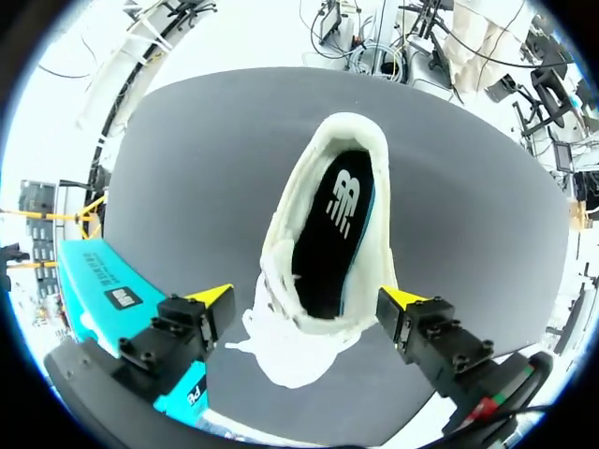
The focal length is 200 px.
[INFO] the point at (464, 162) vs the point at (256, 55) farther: The point at (256, 55)
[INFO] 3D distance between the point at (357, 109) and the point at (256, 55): 1517 millimetres
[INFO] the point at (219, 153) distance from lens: 246 millimetres
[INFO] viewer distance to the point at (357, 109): 222 millimetres
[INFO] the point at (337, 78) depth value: 228 millimetres
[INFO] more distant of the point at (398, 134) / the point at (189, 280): The point at (189, 280)
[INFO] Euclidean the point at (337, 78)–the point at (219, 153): 200 millimetres
